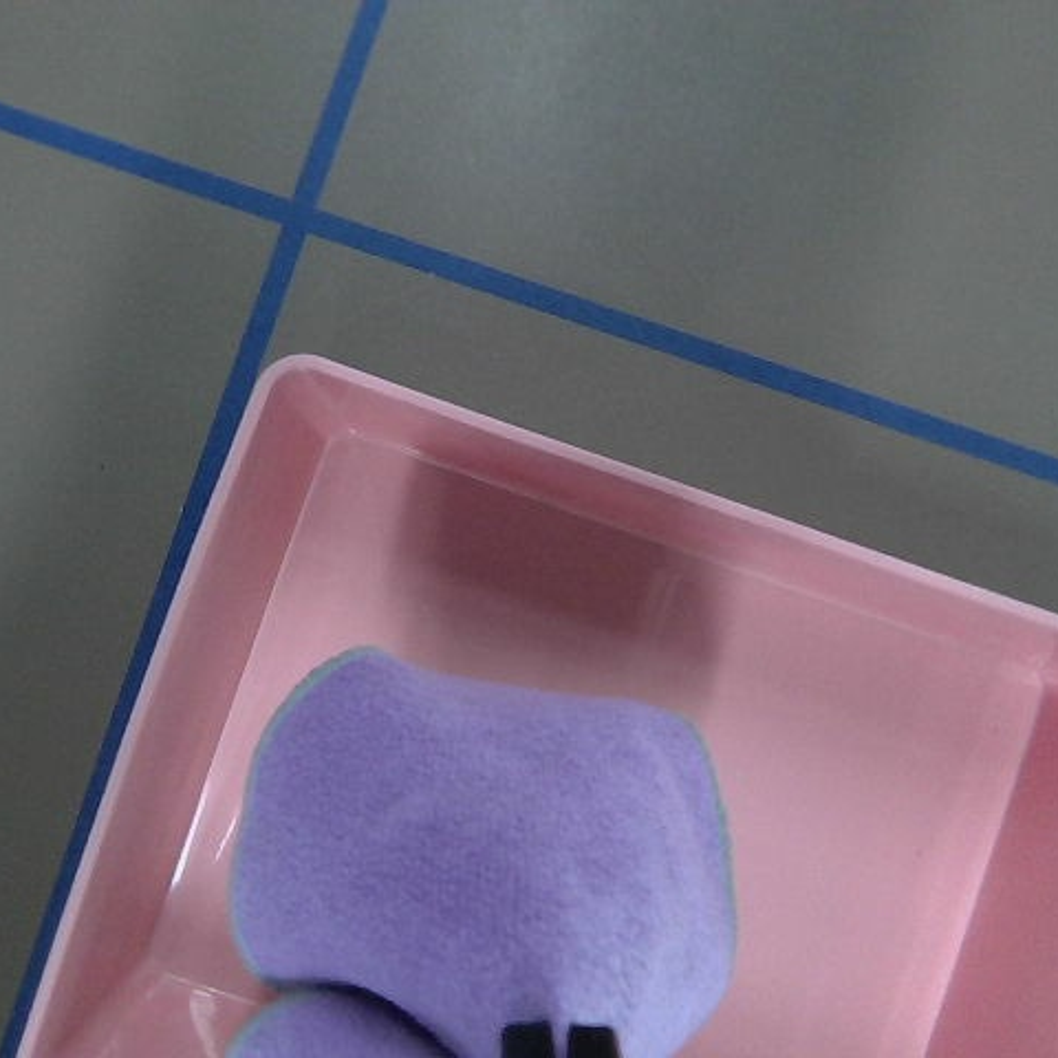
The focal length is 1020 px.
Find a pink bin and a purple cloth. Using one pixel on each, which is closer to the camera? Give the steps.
Pink bin: at (948, 759), depth ≈ 39.9 cm
Purple cloth: at (483, 854), depth ≈ 20.0 cm
Compare the depths: 20.0 < 39.9
Closer: purple cloth
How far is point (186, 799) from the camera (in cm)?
37.6
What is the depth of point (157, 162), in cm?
39.9
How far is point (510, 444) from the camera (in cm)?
30.7
